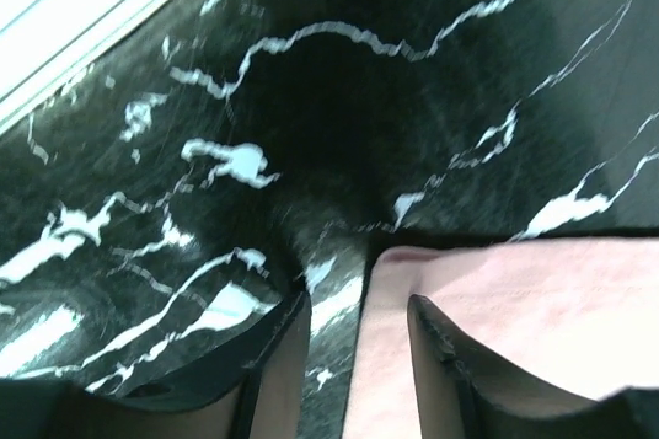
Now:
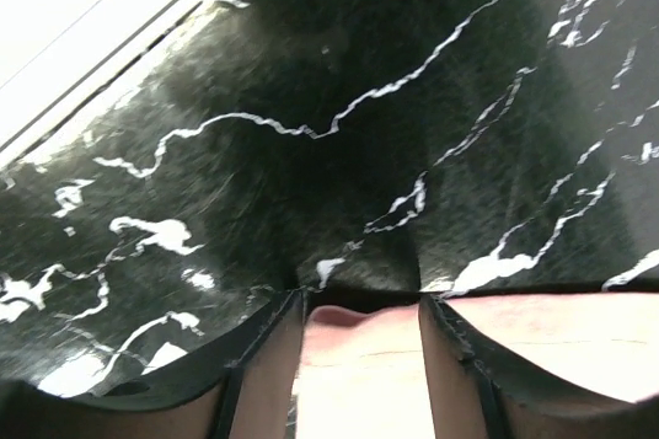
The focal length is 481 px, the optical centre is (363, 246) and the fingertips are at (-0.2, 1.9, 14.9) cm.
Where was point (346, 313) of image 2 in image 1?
[416, 255]
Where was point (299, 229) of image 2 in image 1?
[382, 161]
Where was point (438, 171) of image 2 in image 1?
[533, 101]
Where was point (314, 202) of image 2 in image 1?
[401, 131]
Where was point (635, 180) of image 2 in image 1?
out of view
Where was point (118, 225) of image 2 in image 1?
[190, 151]
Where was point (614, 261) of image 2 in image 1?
out of view
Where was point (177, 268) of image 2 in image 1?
[249, 201]
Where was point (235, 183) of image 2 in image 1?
[321, 107]
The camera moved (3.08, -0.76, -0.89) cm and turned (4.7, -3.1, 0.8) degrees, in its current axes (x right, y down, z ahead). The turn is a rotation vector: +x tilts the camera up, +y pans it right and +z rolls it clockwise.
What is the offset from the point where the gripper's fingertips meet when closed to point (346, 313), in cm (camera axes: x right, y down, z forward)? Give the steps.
In image 1: (416, 255)
Lens distortion: small
With the camera's turn undone = (416, 255) rotated by (-4.7, 3.1, -0.8) degrees = (443, 294)
Disparity in x = 443 - 346 = 97 px
Pixels from centre = 443 - 363 = 80 px
Depth = (focal length × move right - pixels from centre × move ahead) / disparity = (481 × 3.08 - 80 × (-0.89)) / 97 = (1481.48 - (-71.2)) / 97 = 1552.68 / 97 = 16.0 cm
Right of the camera = (x - centre x) × depth / focal length = (346 - 363) × 16.0 / 481 = -0.6 cm
Down from the camera = (y - centre y) × depth / focal length = (313 - 246) × 16.0 / 481 = 2.2 cm
From the fingertips = (right, down, depth) - fingertips = (-0.6, 2.2, 16.0) - (-0.2, 1.9, 14.9) = (-0.4, 0.3, 1.1) cm
Between the fingers? maybe
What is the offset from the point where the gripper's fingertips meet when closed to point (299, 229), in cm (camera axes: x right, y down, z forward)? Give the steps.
In image 1: (382, 161)
Lens distortion: small
With the camera's turn undone = (382, 161) rotated by (-4.7, 3.1, -0.8) degrees = (407, 201)
Disparity in x = 407 - 299 = 108 px
Pixels from centre = 407 - 363 = 44 px
Depth = (focal length × move right - pixels from centre × move ahead) / disparity = (481 × 3.08 - 44 × (-0.89)) / 108 = (1481.48 - (-39.16)) / 108 = 1520.64 / 108 = 14.1 cm
Right of the camera = (x - centre x) × depth / focal length = (299 - 363) × 14.1 / 481 = -1.9 cm
Down from the camera = (y - centre y) × depth / focal length = (229 - 246) × 14.1 / 481 = -0.5 cm
From the fingertips = (right, down, depth) - fingertips = (-1.9, -0.5, 14.1) - (-0.2, 1.9, 14.9) = (-1.7, -2.4, -0.8) cm
Between the fingers? no
